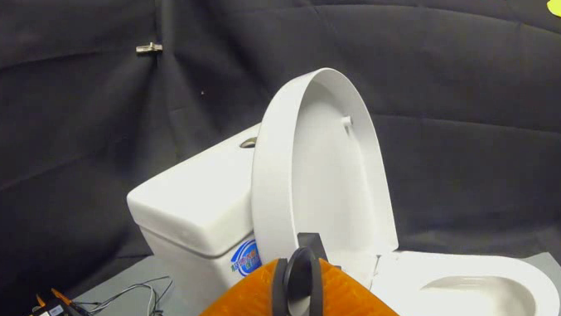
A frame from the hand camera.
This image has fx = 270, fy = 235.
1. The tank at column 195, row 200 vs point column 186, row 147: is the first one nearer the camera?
Yes
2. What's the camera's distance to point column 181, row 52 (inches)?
Around 40.3 in
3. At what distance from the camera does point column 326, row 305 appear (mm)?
Around 94 mm
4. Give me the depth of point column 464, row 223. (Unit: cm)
Around 81.7 cm
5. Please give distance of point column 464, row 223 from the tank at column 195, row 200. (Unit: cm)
Around 100.1 cm
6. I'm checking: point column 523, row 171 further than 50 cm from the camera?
Yes
